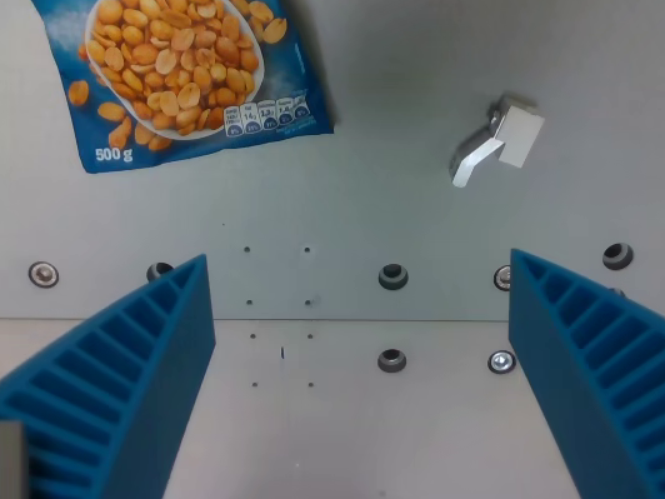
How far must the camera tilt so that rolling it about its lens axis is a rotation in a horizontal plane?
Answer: 25°
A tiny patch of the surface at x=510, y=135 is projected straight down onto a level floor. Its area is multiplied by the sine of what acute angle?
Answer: 86°
